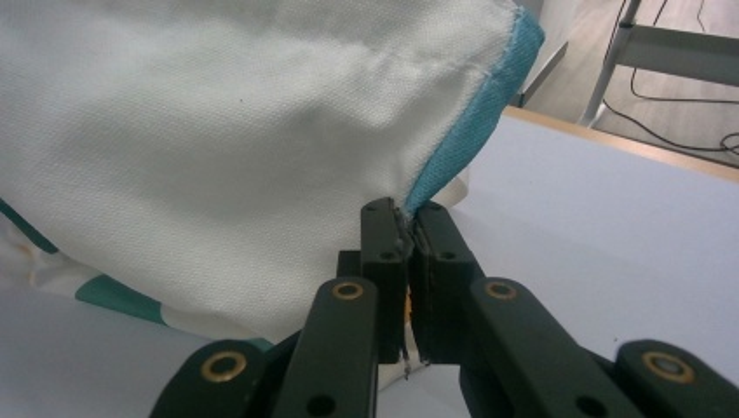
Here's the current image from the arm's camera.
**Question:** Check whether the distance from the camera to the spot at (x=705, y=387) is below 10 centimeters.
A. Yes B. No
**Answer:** A

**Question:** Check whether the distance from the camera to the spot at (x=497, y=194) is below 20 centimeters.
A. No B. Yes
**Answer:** A

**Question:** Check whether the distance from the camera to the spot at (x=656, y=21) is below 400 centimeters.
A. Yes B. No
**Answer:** A

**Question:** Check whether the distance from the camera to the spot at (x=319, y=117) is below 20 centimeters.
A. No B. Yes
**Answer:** B

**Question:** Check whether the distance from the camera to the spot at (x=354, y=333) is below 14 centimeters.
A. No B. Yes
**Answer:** B

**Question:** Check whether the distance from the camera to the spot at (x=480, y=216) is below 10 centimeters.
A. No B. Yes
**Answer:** A

